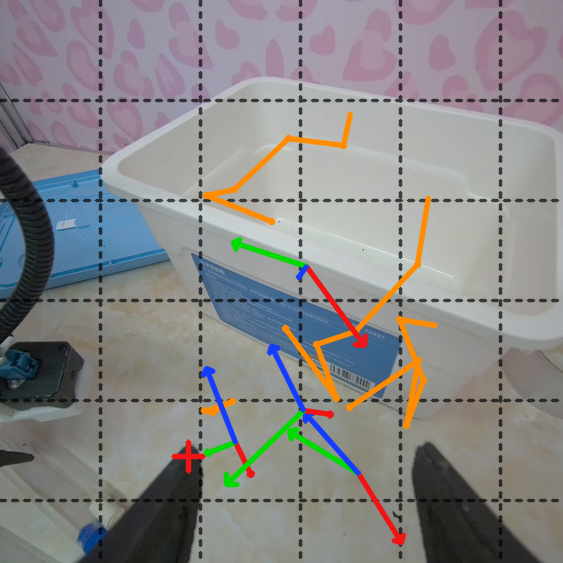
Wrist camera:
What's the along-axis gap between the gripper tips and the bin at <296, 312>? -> About 0.148 meters.
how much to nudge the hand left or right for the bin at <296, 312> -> Left by 0.004 meters.
